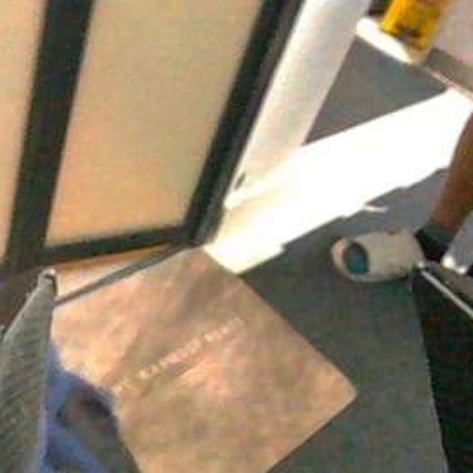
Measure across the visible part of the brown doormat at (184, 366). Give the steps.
Real size ≈ 35.4 cm
Endpoints: (118, 281), (266, 471)
Apparent size = √((266 - 118)² + (471 - 281)²) = 241 px
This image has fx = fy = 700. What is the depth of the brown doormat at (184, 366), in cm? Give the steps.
Depth = focal length · real size / apparent size = 700 · 35.4 / 241 = 102.8 cm
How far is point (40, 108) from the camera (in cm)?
85.6
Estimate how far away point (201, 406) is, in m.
0.964
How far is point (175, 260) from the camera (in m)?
1.165
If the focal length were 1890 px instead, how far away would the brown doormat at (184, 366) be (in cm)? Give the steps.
Depth = focal length · real size / apparent size = 1890 · 35.4 / 241 = 277.6 cm
